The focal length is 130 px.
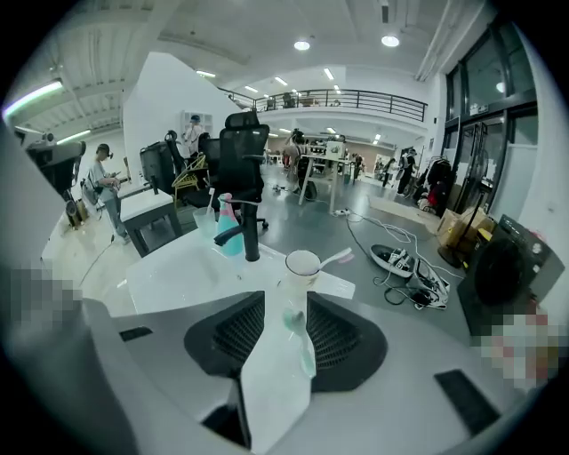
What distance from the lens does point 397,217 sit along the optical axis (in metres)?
2.001

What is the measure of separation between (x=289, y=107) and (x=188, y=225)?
670.0 centimetres

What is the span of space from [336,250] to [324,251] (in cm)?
11.9

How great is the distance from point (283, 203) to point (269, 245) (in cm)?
109.0

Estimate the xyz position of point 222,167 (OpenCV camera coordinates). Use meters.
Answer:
(-0.595, -0.572, 1.154)

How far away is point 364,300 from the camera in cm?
75.6

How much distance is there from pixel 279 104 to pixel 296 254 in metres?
7.544

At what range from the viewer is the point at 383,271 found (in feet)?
3.172

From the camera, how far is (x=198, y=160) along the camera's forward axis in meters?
1.332

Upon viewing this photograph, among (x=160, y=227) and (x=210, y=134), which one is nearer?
(x=160, y=227)

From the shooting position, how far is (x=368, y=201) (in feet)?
8.474

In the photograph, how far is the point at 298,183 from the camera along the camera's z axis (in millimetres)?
2338

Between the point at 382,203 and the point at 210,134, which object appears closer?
the point at 382,203

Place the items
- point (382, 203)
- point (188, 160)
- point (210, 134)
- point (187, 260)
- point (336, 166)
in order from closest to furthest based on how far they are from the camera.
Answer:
point (187, 260), point (336, 166), point (188, 160), point (382, 203), point (210, 134)

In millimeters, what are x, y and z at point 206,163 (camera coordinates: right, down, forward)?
(-934, -757, 1384)

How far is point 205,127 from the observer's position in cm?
282.7

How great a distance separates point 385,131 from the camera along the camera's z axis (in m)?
4.020
